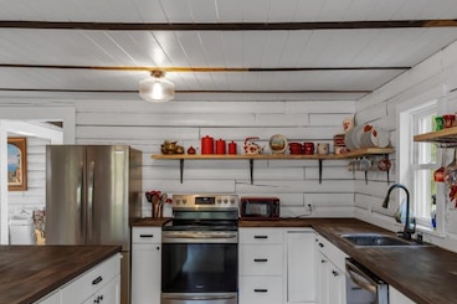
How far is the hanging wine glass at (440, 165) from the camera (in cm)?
237.6
